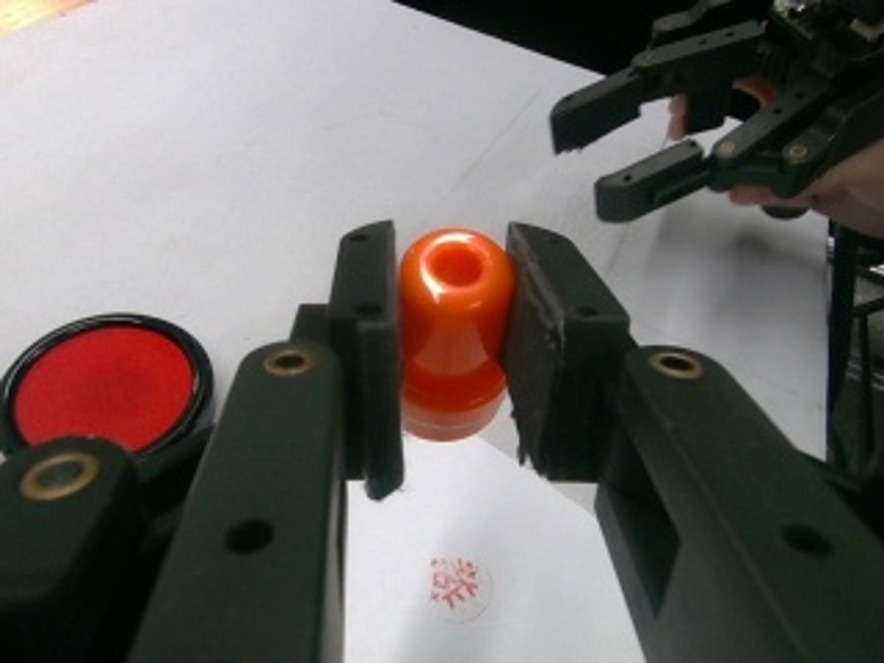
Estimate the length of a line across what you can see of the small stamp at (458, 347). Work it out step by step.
Physical span ≈ 3.9 cm
Opposite edges: (458, 230), (458, 437)
Apparent span = 437 - 230 = 207 px
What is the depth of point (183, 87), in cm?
35.4
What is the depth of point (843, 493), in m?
0.067
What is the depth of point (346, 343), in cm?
8.1
